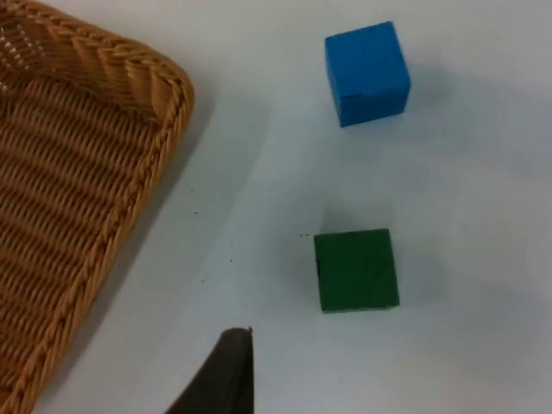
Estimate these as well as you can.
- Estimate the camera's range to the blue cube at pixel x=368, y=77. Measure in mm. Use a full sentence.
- In camera coordinates, the blue cube at pixel x=368, y=77 has a depth of 360 mm.
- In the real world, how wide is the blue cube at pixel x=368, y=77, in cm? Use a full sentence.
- The estimated width of the blue cube at pixel x=368, y=77 is 5.1 cm.
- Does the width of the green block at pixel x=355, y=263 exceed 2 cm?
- Yes
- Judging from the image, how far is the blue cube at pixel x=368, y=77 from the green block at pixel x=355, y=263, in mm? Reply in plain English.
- Straight-line distance, the blue cube at pixel x=368, y=77 to the green block at pixel x=355, y=263: 129 mm.
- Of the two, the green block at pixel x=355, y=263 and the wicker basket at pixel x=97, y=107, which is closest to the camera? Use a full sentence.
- The nearer to the camera, of the green block at pixel x=355, y=263 and the wicker basket at pixel x=97, y=107, is the green block.
